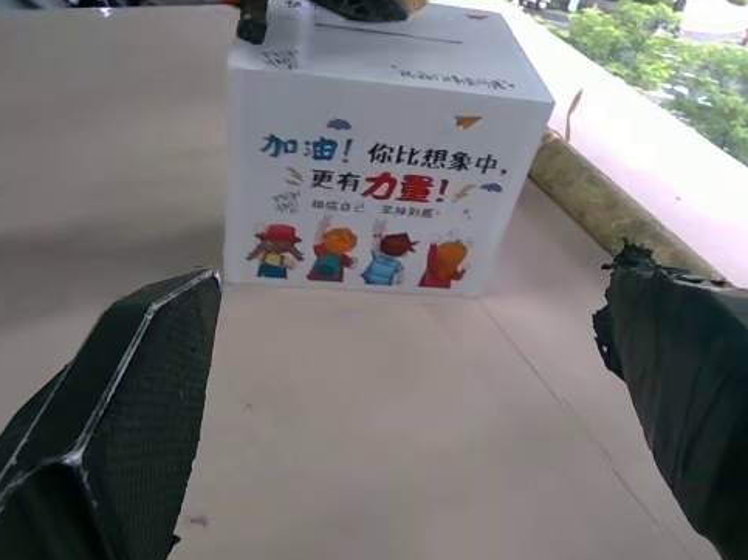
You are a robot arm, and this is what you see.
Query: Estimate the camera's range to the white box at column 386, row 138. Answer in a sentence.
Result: Along the camera's viewing axis, the white box at column 386, row 138 is 13.0 inches out.
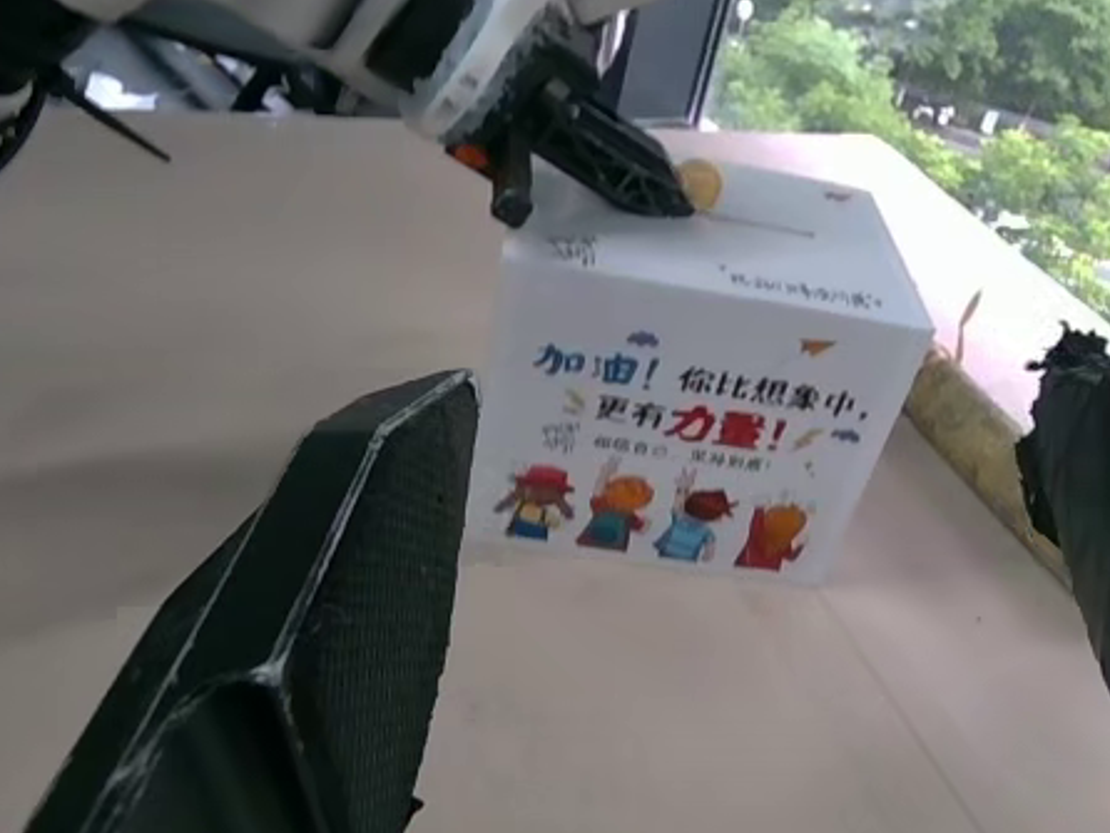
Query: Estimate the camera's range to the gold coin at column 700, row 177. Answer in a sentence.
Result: Along the camera's viewing axis, the gold coin at column 700, row 177 is 16.9 inches out.
